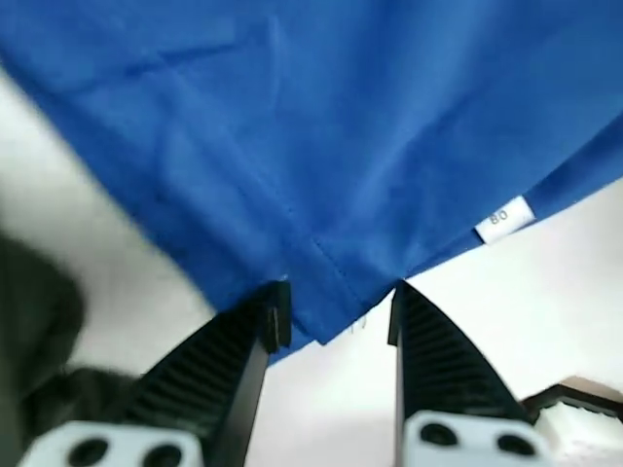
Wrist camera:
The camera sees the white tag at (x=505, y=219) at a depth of 13.1 centimetres.
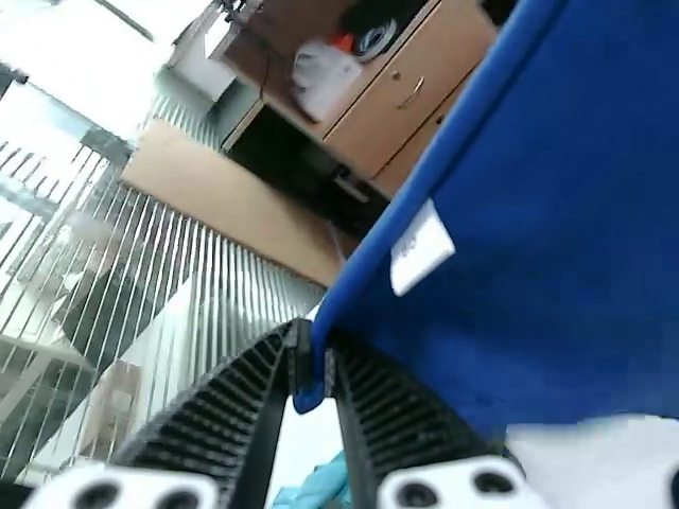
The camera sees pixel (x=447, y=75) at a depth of 149.5 centimetres.
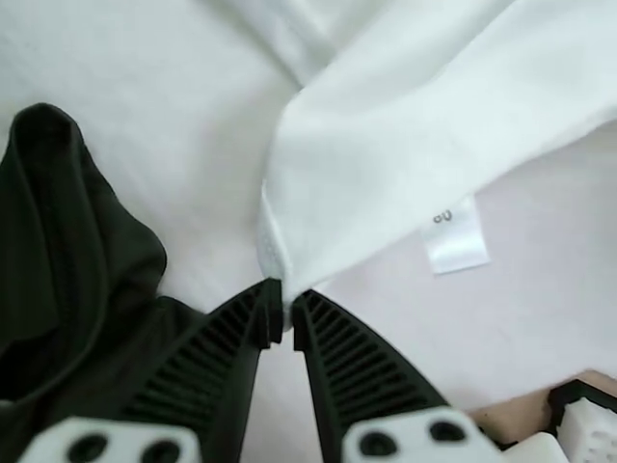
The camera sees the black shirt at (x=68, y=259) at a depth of 14.3 centimetres.
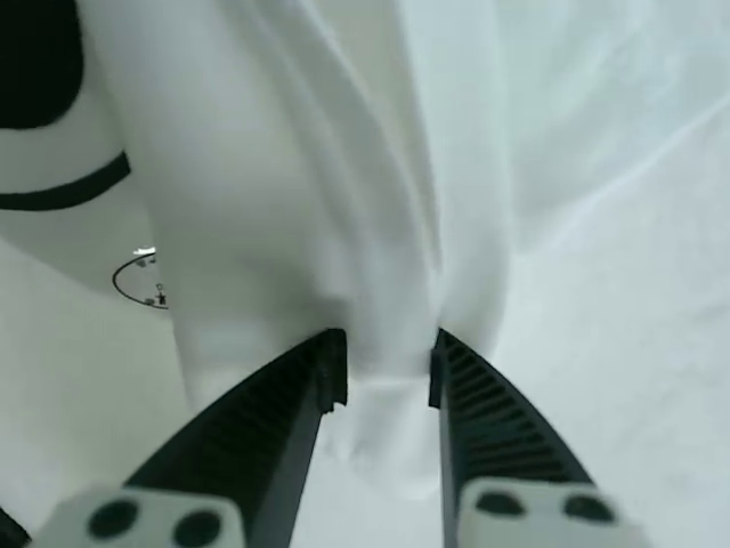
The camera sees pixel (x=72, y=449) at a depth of 17.8 centimetres.
